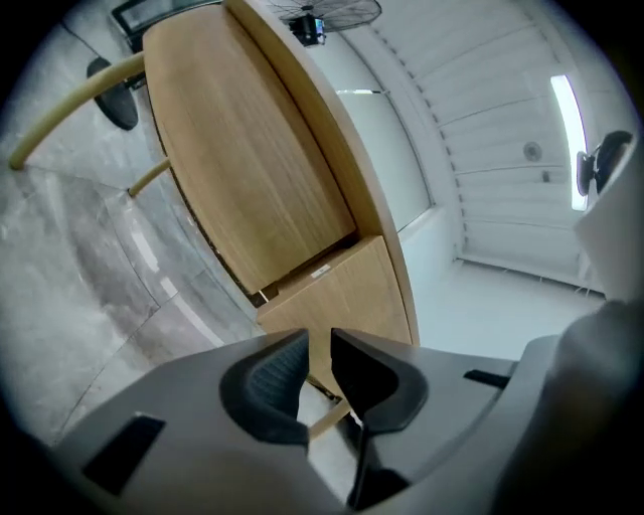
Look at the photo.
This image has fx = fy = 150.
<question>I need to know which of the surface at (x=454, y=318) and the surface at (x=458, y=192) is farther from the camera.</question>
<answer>The surface at (x=458, y=192)</answer>
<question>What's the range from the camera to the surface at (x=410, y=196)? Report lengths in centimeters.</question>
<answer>Around 184 cm</answer>
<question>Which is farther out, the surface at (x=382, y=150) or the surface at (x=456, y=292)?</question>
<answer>The surface at (x=456, y=292)</answer>
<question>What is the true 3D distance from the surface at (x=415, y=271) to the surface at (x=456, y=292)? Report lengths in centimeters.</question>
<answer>Around 89 cm</answer>
